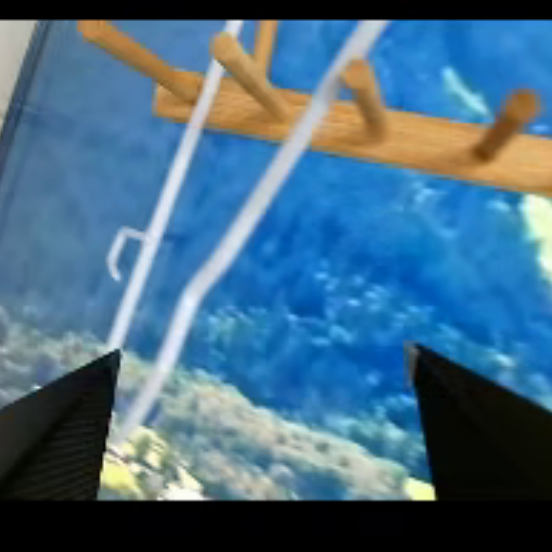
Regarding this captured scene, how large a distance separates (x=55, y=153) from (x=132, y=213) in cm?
5.0

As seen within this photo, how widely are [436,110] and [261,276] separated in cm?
9.6

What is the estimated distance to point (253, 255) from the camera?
11.44 inches

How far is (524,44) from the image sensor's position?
266 millimetres

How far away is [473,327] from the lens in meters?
0.268

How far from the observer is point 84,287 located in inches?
12.16

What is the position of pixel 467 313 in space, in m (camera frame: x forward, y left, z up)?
(0.269, -0.074, -0.014)

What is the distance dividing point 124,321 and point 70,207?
0.060 meters

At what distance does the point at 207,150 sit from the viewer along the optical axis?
29.5 cm

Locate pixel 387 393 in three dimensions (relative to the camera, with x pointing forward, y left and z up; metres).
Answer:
(0.275, -0.044, -0.047)

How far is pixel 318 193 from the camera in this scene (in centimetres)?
28.5

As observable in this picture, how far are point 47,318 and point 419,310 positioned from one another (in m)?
0.167

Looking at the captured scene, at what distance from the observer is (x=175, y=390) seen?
0.973ft

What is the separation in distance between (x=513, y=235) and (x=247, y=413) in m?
0.128

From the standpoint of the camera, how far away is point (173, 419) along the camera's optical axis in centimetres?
29.6

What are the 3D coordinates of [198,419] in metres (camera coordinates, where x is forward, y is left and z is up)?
(0.293, 0.033, -0.061)

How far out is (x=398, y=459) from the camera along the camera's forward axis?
274 mm

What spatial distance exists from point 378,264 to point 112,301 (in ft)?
0.387
